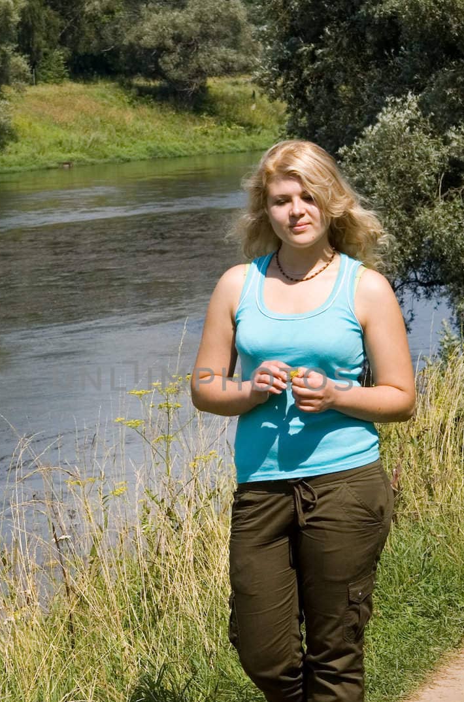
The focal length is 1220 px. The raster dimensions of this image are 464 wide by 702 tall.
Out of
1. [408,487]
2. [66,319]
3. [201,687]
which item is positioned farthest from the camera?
[66,319]

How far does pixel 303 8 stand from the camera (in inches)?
609

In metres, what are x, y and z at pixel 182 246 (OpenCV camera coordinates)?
(-1.10, -2.31, 27.06)

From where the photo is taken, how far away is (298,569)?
146 inches

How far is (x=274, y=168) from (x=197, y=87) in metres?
64.2

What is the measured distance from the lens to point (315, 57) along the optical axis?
1571 centimetres

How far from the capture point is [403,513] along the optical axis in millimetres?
6643

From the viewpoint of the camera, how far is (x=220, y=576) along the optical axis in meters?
5.77

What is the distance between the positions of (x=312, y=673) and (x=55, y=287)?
19445mm

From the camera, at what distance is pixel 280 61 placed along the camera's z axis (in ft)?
52.4

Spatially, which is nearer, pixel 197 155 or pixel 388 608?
pixel 388 608

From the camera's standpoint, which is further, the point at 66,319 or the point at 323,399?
the point at 66,319

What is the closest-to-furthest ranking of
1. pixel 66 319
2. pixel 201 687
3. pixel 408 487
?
pixel 201 687 → pixel 408 487 → pixel 66 319

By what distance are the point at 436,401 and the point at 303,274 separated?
160 inches

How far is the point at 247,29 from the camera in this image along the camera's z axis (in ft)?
217

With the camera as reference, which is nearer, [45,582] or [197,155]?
[45,582]

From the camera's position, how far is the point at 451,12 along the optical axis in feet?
42.3

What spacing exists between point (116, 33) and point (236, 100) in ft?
25.3

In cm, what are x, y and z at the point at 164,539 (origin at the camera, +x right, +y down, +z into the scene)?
(-34, 94, 602)

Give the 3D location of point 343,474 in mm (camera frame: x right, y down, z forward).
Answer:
(331, 368, 3622)

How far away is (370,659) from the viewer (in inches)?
203

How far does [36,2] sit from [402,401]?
66344mm

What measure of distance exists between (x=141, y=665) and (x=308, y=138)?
1229cm
